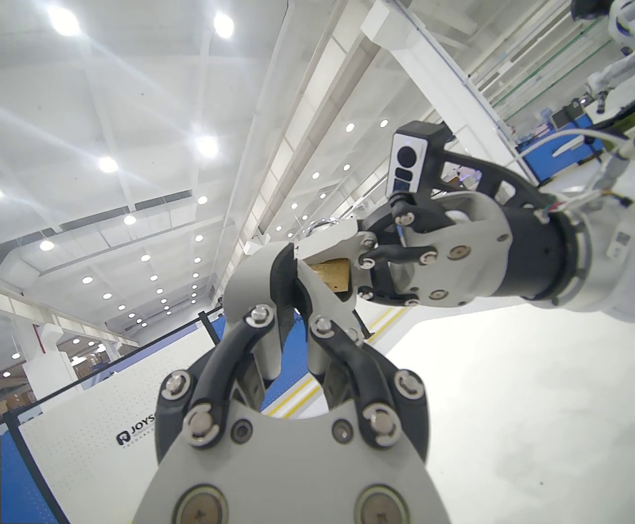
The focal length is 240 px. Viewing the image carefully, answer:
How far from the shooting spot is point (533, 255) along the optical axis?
14.1 cm

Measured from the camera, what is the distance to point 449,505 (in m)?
0.229

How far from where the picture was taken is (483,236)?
133mm

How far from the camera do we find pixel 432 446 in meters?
0.307

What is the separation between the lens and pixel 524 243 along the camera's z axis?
0.138 meters
